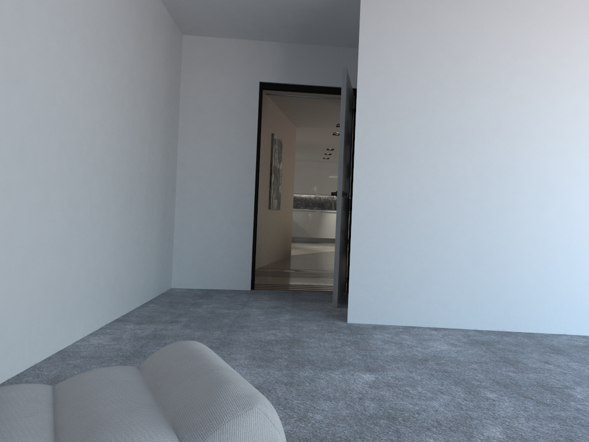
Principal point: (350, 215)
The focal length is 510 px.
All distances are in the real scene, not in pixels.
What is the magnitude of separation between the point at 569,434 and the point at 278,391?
1.15m

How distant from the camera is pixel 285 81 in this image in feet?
16.7

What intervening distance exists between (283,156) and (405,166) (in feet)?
17.5

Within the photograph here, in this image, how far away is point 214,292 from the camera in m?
4.81

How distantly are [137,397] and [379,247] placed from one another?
8.77ft

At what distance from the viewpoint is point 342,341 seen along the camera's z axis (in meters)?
3.09

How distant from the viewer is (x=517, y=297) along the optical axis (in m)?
3.60

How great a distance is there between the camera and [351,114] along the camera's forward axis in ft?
16.2

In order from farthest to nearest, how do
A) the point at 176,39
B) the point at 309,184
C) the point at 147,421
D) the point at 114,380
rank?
the point at 309,184, the point at 176,39, the point at 114,380, the point at 147,421

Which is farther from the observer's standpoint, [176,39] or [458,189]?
[176,39]

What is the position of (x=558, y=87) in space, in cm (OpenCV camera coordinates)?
(148, -91, 360)

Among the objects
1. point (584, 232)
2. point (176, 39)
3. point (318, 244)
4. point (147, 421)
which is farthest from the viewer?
point (318, 244)

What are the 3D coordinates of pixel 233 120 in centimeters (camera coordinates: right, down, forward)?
(-116, -95, 505)

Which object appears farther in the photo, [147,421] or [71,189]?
[71,189]

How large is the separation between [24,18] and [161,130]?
2.23m

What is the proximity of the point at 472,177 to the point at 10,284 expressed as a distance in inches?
111

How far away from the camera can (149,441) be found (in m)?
0.89

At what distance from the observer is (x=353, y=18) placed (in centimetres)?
440

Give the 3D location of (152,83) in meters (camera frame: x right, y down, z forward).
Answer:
(-1.59, -1.06, 4.07)

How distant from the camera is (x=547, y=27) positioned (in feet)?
11.8

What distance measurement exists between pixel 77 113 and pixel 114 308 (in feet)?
4.49

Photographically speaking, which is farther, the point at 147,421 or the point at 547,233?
the point at 547,233

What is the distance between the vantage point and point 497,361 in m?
2.80
